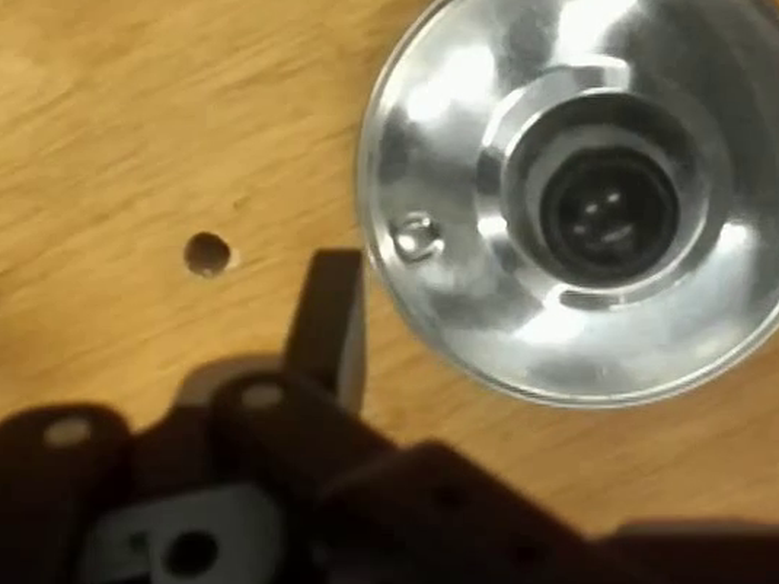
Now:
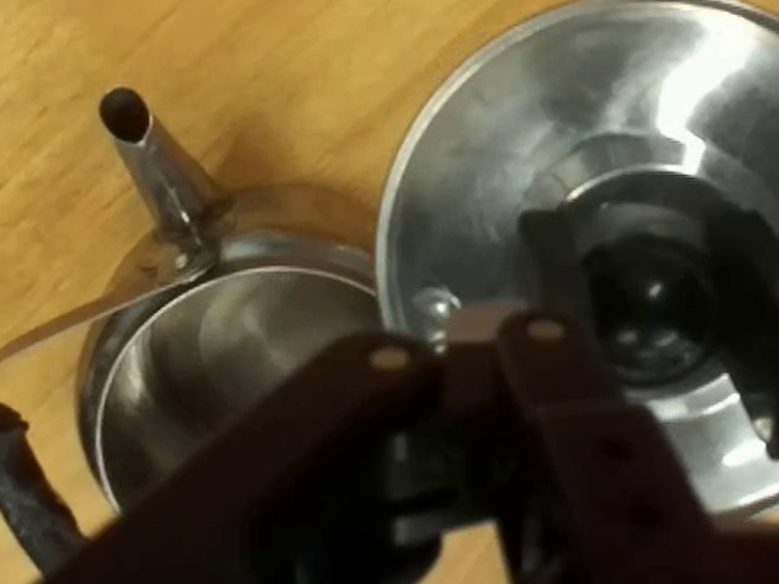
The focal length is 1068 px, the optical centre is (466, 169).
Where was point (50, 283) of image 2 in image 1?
out of view
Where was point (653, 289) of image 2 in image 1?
moved
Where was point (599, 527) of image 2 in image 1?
on the gripper
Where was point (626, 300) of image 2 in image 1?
moved
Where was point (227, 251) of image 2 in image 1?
out of view
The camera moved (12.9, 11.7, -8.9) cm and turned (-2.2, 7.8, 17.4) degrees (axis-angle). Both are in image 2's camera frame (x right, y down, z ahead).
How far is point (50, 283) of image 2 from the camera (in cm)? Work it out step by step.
Same point in image 1: out of view, so can't triangulate
Estimated depth ≈ 34.6 cm
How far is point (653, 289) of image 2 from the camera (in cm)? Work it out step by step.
Same point in image 1: it moved, so can't triangulate
Estimated depth ≈ 16.0 cm
